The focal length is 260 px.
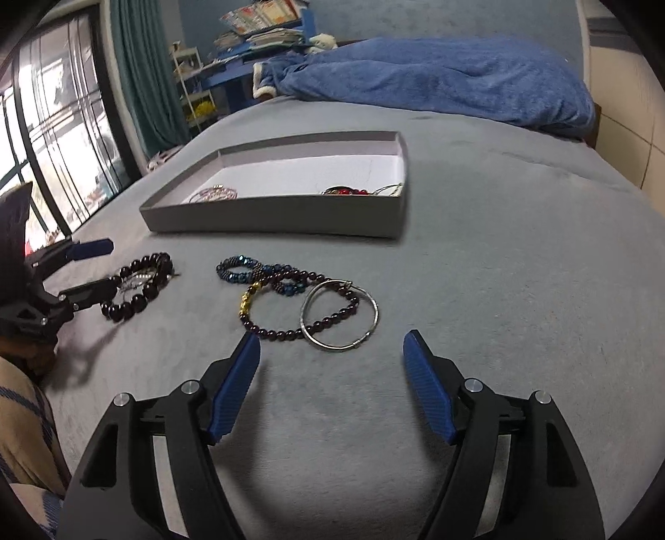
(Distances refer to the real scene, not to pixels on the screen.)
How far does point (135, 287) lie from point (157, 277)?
41 millimetres

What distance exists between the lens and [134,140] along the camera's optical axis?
4.478ft

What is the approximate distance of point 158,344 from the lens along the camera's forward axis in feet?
0.476

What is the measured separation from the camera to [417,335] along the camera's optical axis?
111mm

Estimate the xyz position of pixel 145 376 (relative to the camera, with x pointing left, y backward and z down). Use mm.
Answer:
(122, -126, 68)

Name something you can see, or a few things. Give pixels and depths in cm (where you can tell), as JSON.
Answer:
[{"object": "silver bangle", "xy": [373, 322]}, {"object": "gold charm", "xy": [245, 303], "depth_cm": 15.9}, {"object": "blue bead bracelet", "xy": [235, 269]}]

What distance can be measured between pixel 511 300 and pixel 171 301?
24.9 centimetres

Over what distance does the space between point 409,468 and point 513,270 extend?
0.153 metres

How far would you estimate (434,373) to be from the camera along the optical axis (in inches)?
3.14

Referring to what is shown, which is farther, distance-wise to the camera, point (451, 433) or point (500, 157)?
point (500, 157)

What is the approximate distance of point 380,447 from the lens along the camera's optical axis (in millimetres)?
93

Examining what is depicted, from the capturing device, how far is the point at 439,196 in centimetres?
23.8

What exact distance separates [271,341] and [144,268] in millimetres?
174

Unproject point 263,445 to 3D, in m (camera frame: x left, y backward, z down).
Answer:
(0.031, -0.098, 0.082)

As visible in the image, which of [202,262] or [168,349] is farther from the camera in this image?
[202,262]

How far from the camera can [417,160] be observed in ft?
1.028

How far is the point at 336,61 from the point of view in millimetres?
930

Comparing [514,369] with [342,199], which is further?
[342,199]
